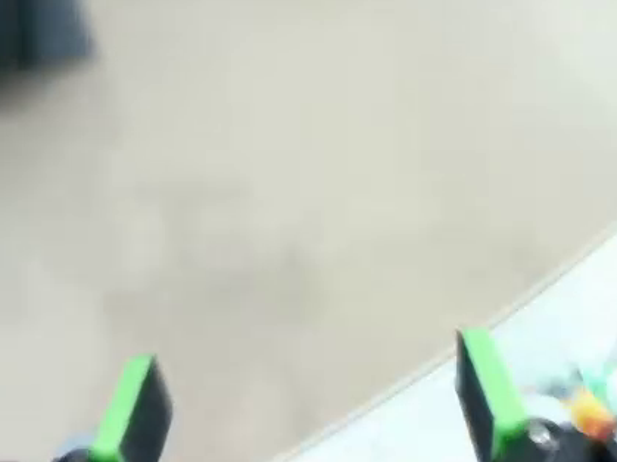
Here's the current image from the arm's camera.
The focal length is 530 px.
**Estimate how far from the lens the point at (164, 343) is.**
I'd estimate 39.7 centimeters.

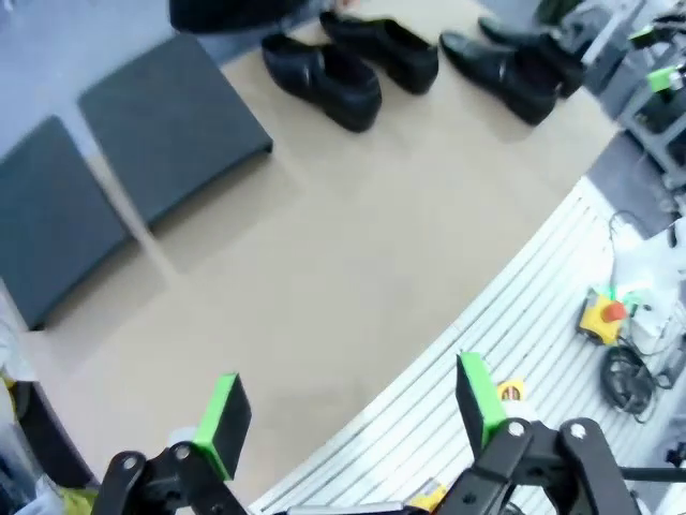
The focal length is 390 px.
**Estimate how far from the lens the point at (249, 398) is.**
I'd estimate 47.8 centimeters.

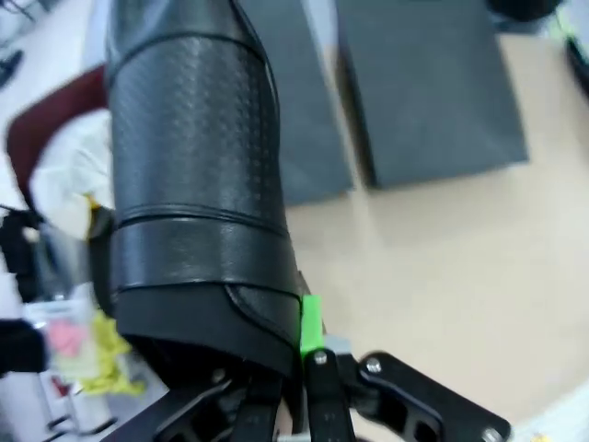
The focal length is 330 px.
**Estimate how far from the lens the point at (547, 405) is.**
I'd estimate 35.0 centimeters.

